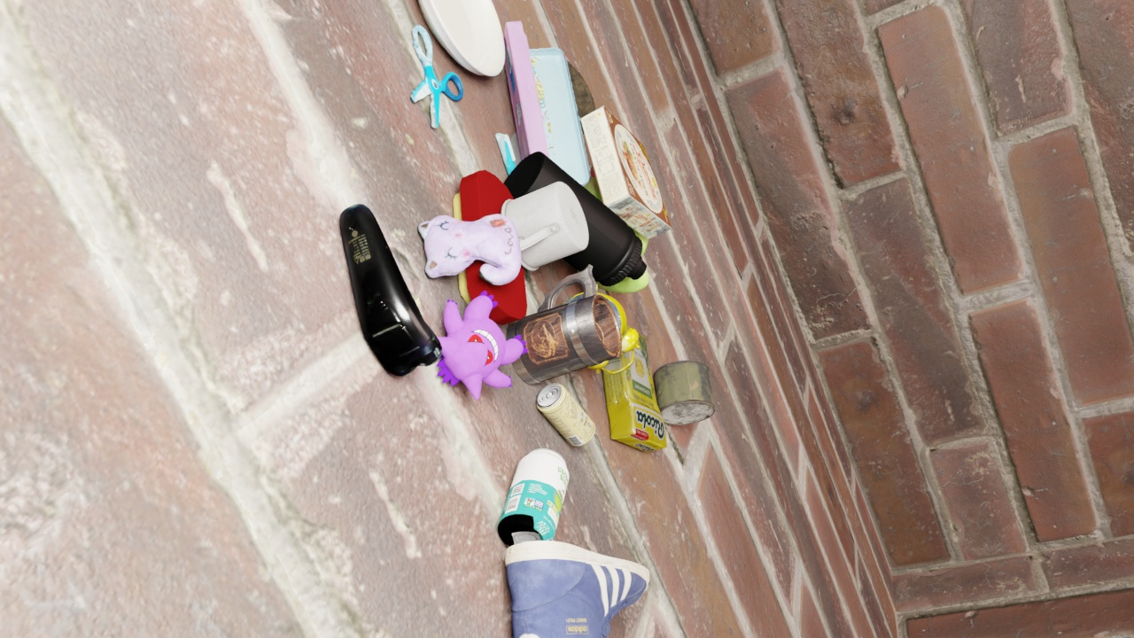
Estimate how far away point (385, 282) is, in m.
0.67
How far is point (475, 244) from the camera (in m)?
0.79
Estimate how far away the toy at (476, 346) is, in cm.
78.6
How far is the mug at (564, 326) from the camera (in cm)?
92.5
